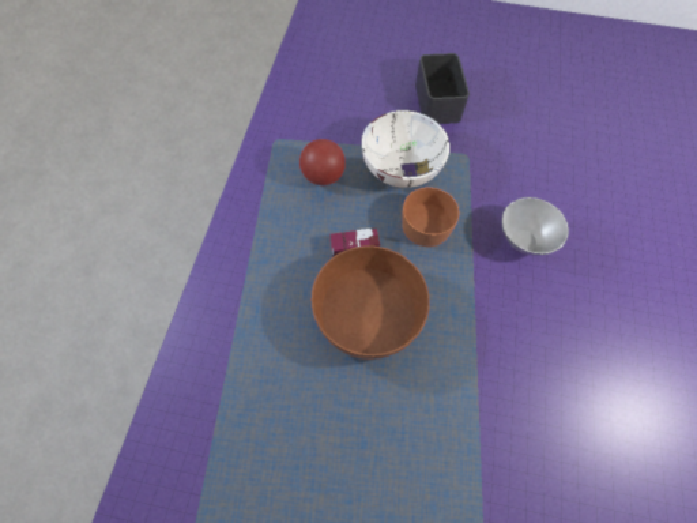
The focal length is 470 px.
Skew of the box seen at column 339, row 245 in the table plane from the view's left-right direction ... 9 deg
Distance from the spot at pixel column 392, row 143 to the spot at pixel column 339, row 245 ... 204 millimeters
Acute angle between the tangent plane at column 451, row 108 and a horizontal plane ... 90 deg
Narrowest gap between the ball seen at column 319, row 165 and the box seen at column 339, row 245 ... 80 millimeters
